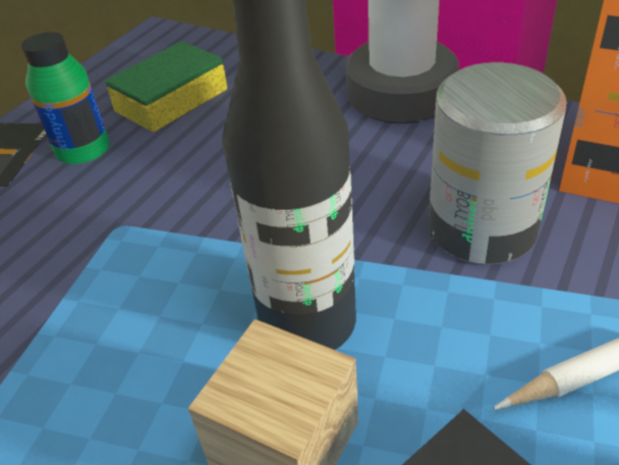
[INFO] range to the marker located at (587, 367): 13.8 inches
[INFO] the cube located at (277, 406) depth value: 11.8 inches
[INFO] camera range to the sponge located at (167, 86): 22.1 inches
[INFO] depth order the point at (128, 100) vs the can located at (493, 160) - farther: The point at (128, 100)
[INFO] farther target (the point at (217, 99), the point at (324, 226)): The point at (217, 99)
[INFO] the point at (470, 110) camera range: 14.5 inches
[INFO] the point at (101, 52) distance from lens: 27.0 inches
